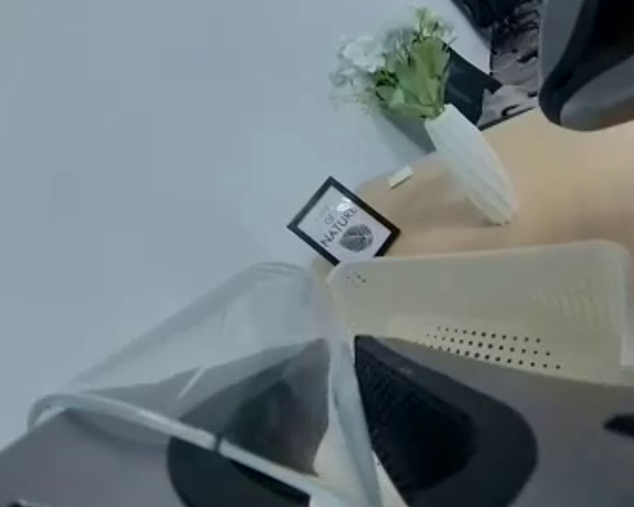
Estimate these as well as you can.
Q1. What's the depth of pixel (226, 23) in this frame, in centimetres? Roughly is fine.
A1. Its depth is about 74 centimetres.

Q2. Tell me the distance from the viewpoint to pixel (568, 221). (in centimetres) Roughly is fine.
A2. Close to 30 centimetres.

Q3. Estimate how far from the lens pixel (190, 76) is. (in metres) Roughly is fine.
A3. About 0.68 metres from the camera.

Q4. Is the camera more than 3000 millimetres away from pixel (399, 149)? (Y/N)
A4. N

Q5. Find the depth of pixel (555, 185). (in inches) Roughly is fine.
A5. Approximately 13 inches.

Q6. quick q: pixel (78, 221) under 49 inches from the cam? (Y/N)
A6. Y

